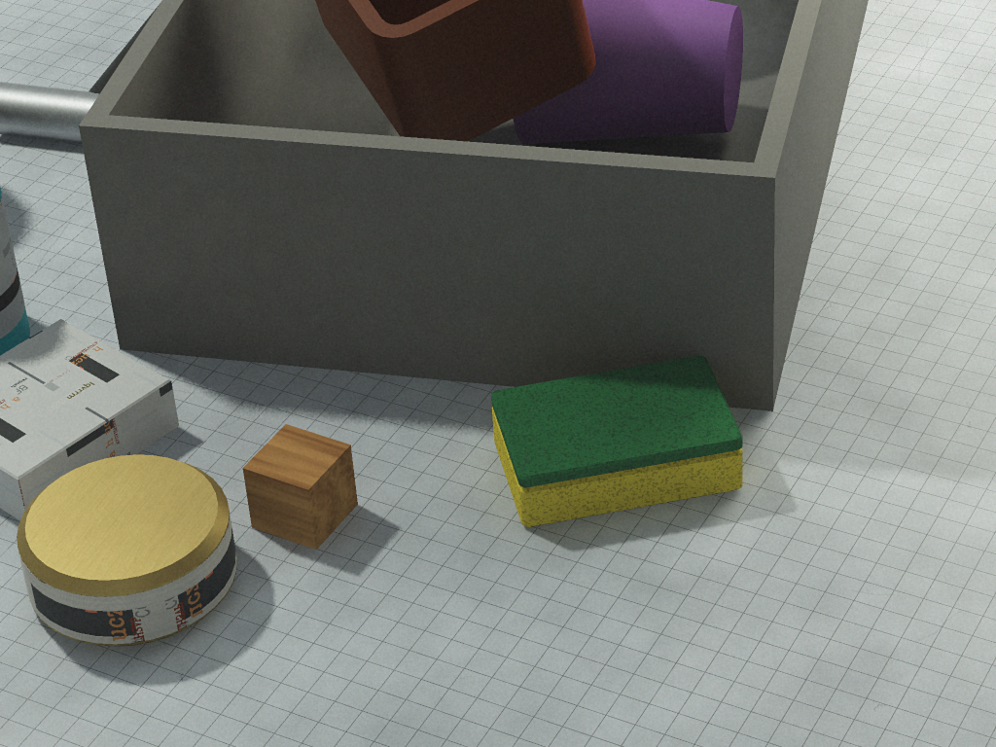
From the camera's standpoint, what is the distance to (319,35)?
54.53 inches

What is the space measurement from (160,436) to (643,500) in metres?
0.216

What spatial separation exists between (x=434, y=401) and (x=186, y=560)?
0.555 ft

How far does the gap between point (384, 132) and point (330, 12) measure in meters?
0.109

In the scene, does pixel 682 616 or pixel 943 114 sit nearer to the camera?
pixel 682 616

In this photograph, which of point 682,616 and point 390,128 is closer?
point 682,616

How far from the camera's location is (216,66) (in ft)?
4.053

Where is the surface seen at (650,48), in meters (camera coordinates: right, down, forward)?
(0.072, -0.155, 1.220)

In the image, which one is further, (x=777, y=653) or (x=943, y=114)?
(x=943, y=114)

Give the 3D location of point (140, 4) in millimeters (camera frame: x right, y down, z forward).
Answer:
(-200, -206, 1431)

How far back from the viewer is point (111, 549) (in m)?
1.006

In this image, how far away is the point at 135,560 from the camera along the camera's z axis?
3.280ft

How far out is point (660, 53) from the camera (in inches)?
48.01

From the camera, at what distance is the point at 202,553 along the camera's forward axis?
1.005m

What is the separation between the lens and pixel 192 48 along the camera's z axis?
1.200 meters

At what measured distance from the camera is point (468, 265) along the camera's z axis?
1097 millimetres

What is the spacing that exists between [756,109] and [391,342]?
0.892ft
